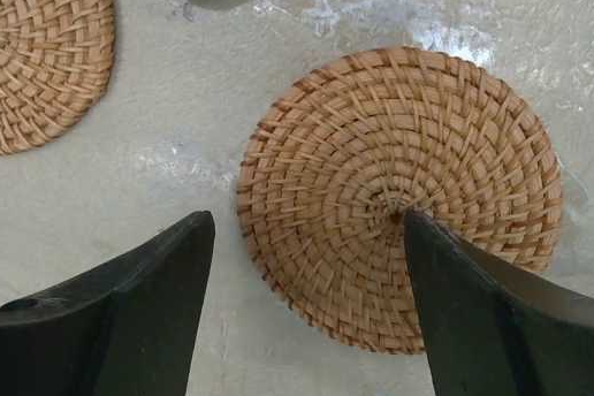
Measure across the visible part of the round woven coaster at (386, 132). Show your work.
Real size ≈ 10.4 cm
Opposite edges: (267, 280), (524, 103)
Size in pixels = √((524 - 267)² + (280 - 103)²) = 312 px
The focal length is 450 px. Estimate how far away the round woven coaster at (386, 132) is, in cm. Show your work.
Distance = focal length × real size / size in pixels = 450 × 10.4 / 312 = 15.0 cm
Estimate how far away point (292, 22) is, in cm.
14.7
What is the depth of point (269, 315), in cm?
17.4
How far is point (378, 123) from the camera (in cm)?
14.4
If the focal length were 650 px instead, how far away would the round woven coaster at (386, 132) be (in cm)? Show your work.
Distance = focal length × real size / size in pixels = 650 × 10.4 / 312 = 21.7 cm
